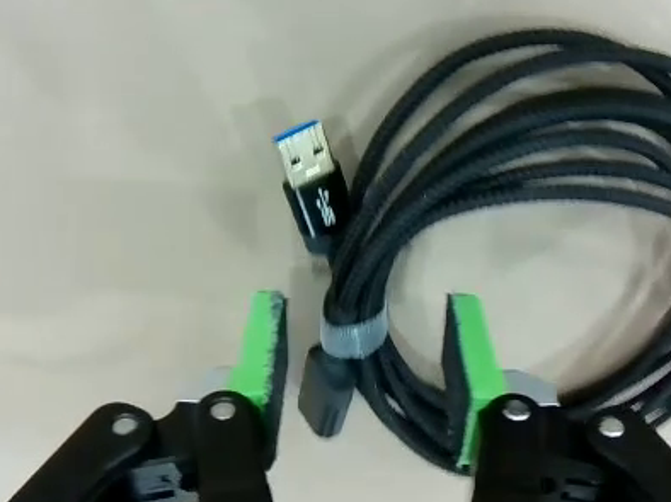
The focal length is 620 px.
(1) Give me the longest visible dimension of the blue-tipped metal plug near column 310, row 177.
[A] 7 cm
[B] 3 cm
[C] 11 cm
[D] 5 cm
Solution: B
